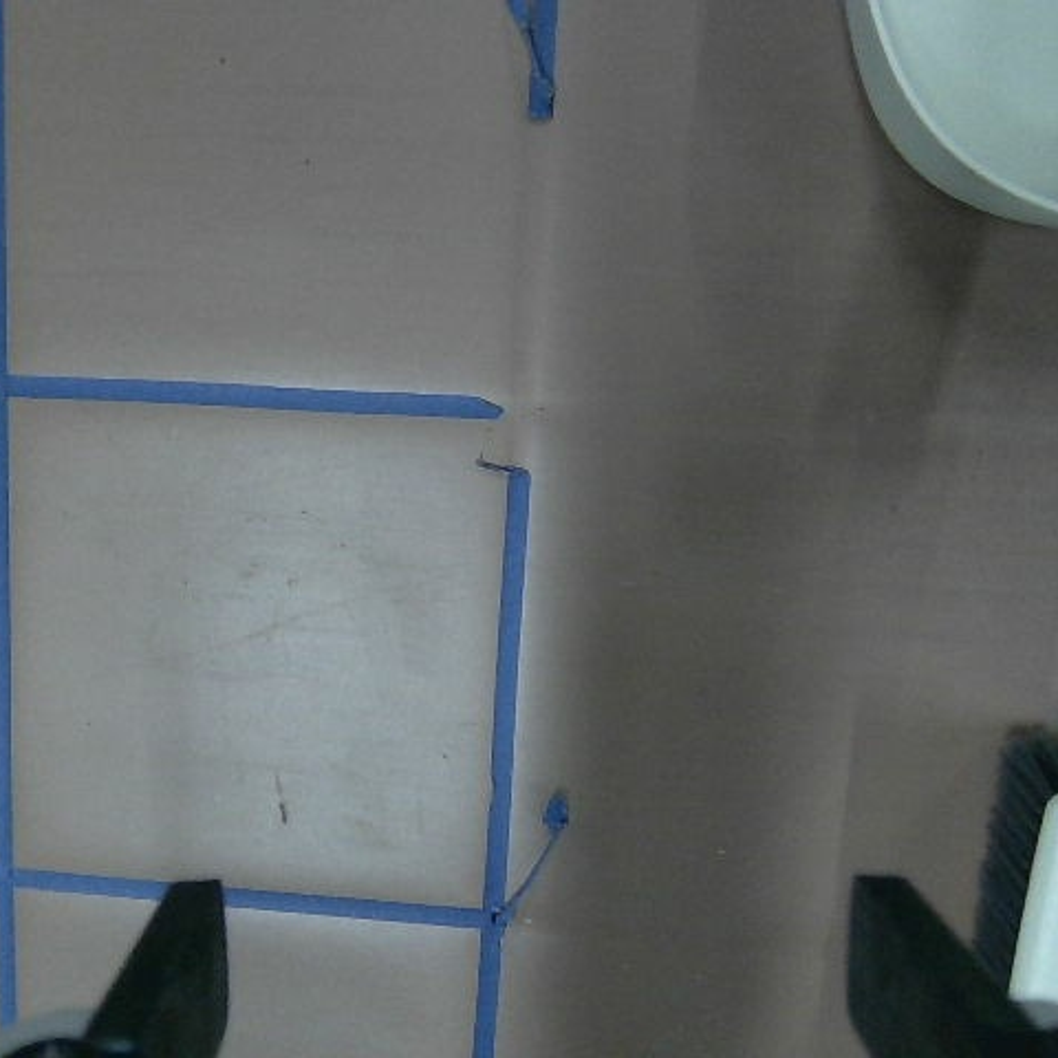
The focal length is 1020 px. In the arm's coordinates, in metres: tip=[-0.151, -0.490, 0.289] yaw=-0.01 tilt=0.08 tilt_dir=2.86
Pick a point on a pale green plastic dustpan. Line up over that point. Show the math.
Pale green plastic dustpan: at (1026, 104)
Where the gripper would land: (553, 600)
Error right in the image: about 0.194 m
Error up in the image: about 0.202 m
Image right, in the arm's axes = (cos(yaw), sin(yaw)) = (cos(-0.01), sin(-0.01)) = (1.000, -0.010)
Image up, in the arm's axes = (-sin(yaw), cos(yaw)) = (0.010, 1.000)
Move = error right * image right + error up * image up = 0.194 * (1.000, -0.010) + 0.202 * (0.010, 1.000) = (0.196, 0.200) m
New position = tip + move = (-0.151, -0.490) + (0.196, 0.200) = (0.045, -0.290) m
Distance to move = sqrt(0.196^2 + 0.200^2) = 0.280 m
Already lined up (within 0.02 m)? 0.280 >= 0.02, so no
